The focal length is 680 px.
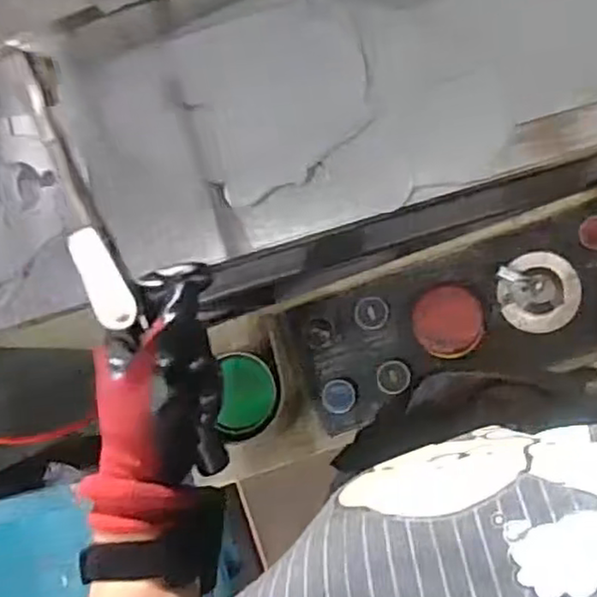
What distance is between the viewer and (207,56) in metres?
0.527

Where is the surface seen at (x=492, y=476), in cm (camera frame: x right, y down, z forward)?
(8.0, 7.3, 26.3)

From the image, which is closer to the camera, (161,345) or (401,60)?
(161,345)

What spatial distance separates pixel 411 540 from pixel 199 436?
0.213 m

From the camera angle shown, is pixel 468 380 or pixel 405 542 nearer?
pixel 405 542

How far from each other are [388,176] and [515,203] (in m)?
0.240

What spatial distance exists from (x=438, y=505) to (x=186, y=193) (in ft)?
1.194

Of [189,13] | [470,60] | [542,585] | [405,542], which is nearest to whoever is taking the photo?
[542,585]

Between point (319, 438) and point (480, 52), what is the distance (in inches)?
13.11

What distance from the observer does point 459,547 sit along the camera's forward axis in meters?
0.238

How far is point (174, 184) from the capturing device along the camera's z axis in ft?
1.821

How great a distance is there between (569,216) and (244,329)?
29.9cm

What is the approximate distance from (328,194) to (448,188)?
9.0 cm

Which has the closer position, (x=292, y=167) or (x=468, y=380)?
(x=468, y=380)

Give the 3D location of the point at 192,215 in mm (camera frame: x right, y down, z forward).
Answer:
(-80, -62, 552)

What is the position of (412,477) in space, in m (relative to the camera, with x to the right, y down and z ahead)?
(0.051, 0.080, 0.289)

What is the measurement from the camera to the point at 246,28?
51.7 centimetres

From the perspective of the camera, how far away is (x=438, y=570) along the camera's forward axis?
0.774 feet

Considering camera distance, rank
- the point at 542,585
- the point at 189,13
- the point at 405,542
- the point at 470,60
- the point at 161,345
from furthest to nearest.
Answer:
the point at 189,13
the point at 470,60
the point at 161,345
the point at 405,542
the point at 542,585

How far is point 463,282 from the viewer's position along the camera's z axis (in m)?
0.567

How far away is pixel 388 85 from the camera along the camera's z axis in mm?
514

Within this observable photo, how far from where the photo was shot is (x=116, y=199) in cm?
57.1

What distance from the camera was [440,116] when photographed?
0.511 meters
